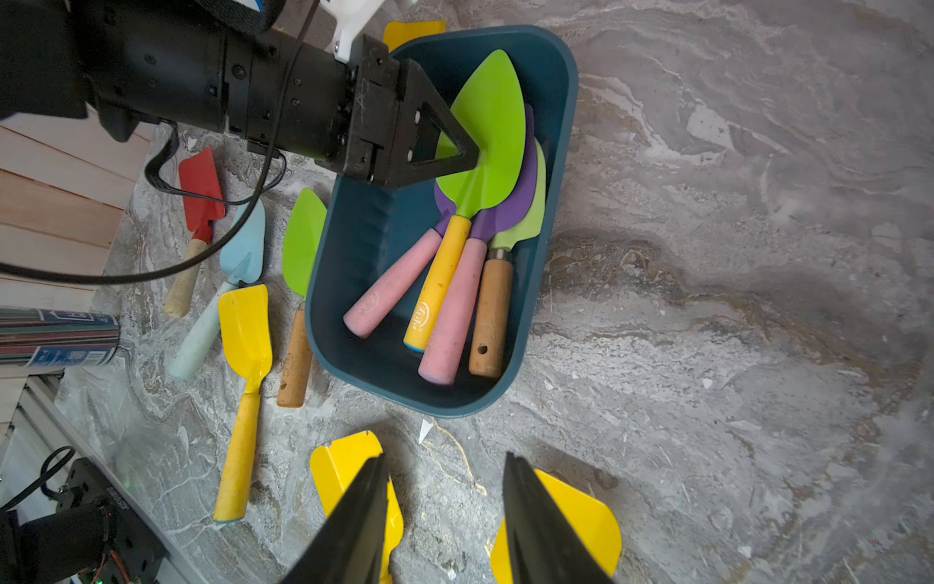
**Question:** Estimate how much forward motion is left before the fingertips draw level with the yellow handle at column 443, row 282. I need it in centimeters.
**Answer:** 15.8 centimeters from the fingertips.

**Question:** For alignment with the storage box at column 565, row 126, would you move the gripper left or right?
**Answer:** Right!

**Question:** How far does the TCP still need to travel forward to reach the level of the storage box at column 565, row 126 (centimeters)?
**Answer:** 15.4 centimeters ahead.

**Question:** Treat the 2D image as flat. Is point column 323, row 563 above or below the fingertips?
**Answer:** Point column 323, row 563 appears below the fingertips in the 2D image.

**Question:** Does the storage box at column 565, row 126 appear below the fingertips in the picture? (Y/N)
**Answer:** N.

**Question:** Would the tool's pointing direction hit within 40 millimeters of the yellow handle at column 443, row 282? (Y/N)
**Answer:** Y

